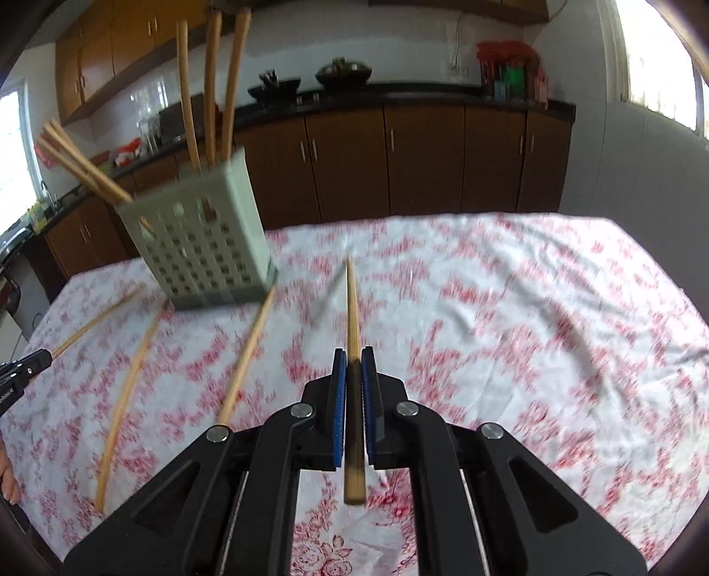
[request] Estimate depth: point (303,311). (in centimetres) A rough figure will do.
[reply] 25 cm.
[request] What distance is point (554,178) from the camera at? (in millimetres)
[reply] 1252 mm.
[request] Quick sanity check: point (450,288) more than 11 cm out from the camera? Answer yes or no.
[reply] Yes.
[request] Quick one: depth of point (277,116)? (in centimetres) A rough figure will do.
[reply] 109 cm.
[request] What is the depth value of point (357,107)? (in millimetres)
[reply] 1080 mm.
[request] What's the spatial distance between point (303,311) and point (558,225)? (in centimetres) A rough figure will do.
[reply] 40 cm.
